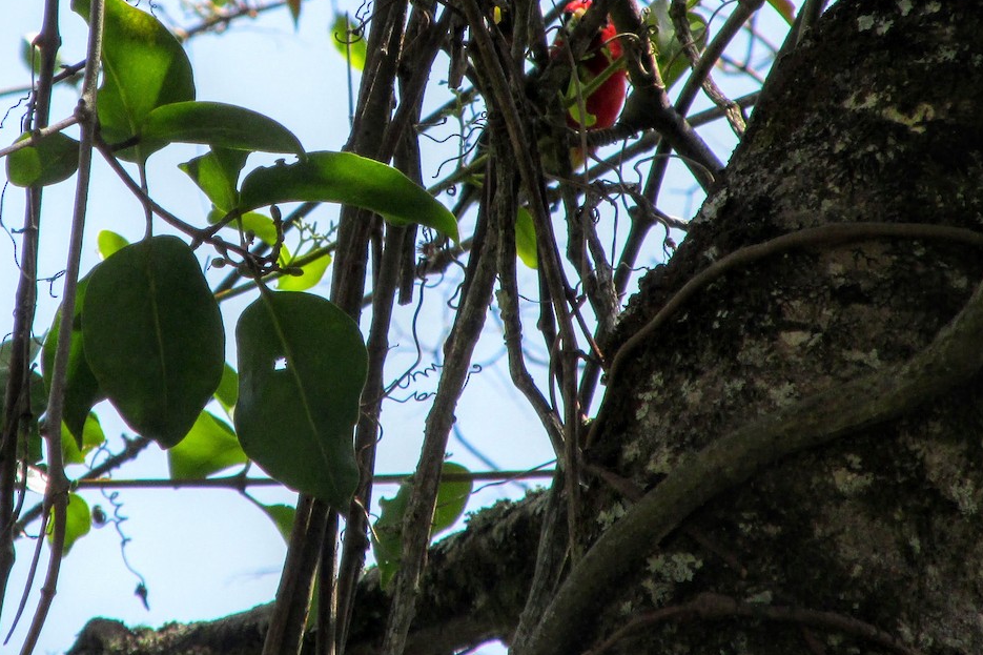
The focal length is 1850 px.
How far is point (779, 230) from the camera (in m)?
0.555
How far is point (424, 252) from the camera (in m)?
0.773
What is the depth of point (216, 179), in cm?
65.5
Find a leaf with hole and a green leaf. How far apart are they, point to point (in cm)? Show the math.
Leaf with hole: at (301, 392), depth ≈ 62.4 cm
Green leaf: at (347, 188), depth ≈ 62.4 cm
Difference across the image ≈ 7.1 cm
Depth difference = 62.4 − 62.4 = 0.0 cm
Total distance = √(difference across the image² + depth difference²) = √(7.1² + 0.0²) = 7.1 cm
